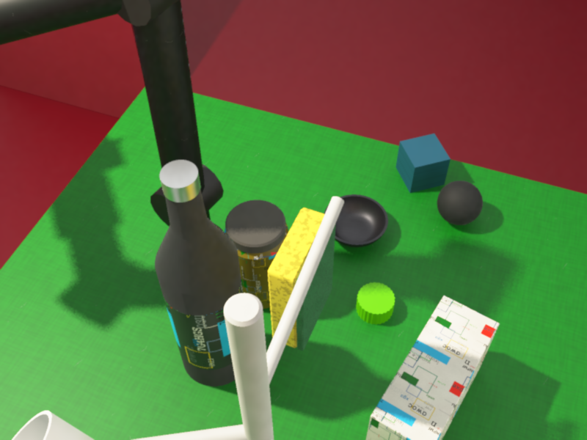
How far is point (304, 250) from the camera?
0.517 m

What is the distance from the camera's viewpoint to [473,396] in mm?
733

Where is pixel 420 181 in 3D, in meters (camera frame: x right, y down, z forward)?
(0.167, -0.051, 0.901)

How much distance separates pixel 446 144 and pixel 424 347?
1519mm

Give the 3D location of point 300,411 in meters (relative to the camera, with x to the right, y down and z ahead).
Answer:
(0.007, 0.204, 0.724)

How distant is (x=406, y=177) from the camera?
914mm

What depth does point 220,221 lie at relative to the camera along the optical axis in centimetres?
88.7

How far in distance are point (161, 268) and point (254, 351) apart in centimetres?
23.9

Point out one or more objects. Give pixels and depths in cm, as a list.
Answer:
- bottle (197, 277): 59.0 cm
- cube (422, 163): 88.0 cm

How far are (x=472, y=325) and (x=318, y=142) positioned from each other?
39.7 cm

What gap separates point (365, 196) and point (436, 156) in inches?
4.25

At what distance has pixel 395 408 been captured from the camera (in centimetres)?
62.1

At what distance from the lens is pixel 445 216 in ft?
2.812

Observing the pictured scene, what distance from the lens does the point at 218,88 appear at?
2269 mm

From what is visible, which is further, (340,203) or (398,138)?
(398,138)

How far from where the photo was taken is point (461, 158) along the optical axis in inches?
80.95

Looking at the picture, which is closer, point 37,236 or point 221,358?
point 221,358

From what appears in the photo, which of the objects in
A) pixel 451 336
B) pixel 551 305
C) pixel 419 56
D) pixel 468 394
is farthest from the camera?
pixel 419 56
